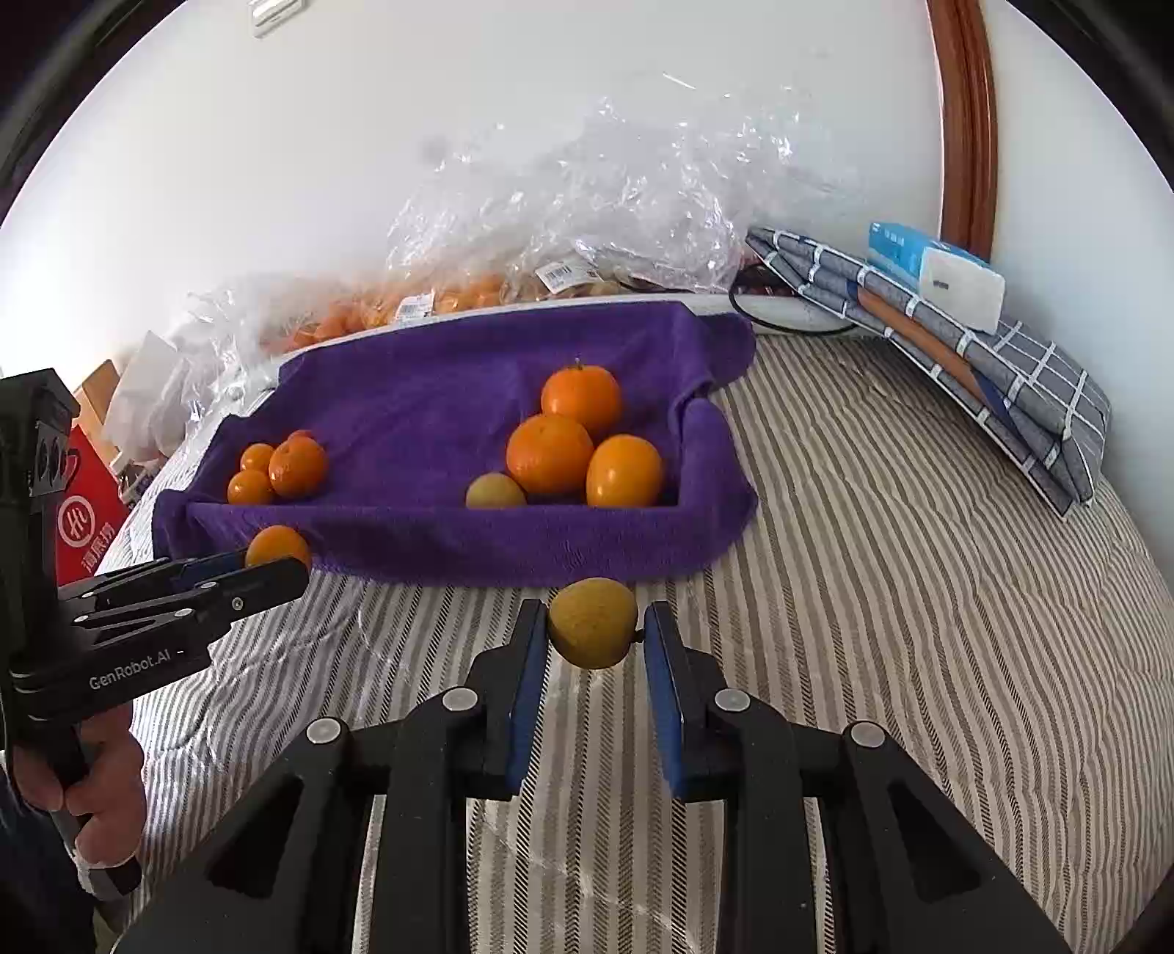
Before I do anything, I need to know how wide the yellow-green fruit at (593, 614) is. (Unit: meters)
Maybe 0.022 m.

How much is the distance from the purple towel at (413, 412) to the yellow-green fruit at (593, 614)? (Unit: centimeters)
Best guess: 23.4 cm.

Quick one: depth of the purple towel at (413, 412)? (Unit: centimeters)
About 29.0 cm from the camera.

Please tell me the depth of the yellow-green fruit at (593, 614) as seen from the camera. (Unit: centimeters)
11.3 cm.

